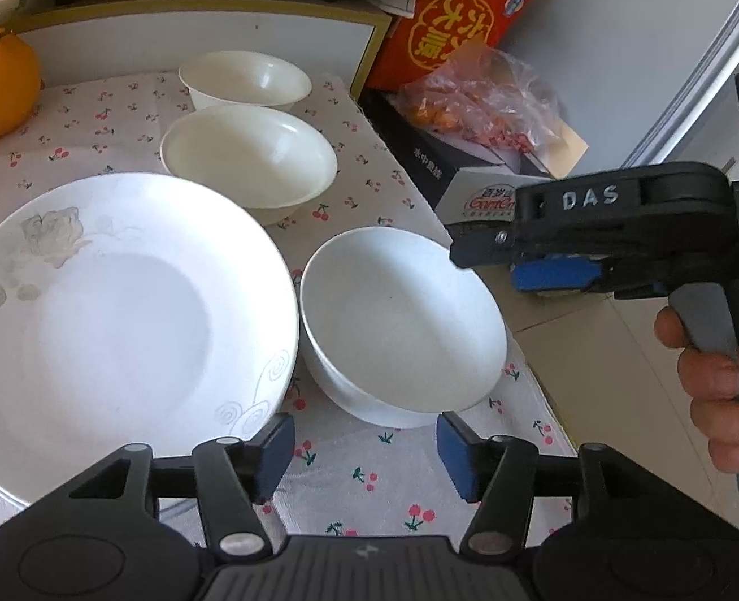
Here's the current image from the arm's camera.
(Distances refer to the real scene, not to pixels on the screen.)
pixel (x=13, y=283) ↔ pixel (x=246, y=329) distance:
12.9 cm
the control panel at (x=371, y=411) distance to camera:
control panel not visible
estimated depth of pixel (x=553, y=218):
13.8 cm
tabletop position in the image:
(x=369, y=471)
